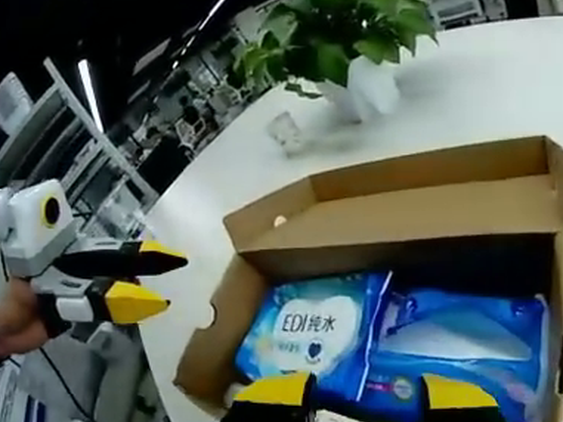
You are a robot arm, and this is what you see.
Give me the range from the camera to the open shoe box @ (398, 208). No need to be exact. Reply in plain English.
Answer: Around 27 centimetres.
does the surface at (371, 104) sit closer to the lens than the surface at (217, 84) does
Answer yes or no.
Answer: yes
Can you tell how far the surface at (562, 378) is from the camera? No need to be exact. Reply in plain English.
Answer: 8 centimetres, roughly.
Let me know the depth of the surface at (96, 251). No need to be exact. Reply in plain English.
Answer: It's roughly 26 centimetres from the lens.
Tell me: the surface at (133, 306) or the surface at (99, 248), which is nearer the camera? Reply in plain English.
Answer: I'd say the surface at (133, 306).
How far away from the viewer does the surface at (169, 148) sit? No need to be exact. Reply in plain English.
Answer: About 264 centimetres from the camera.
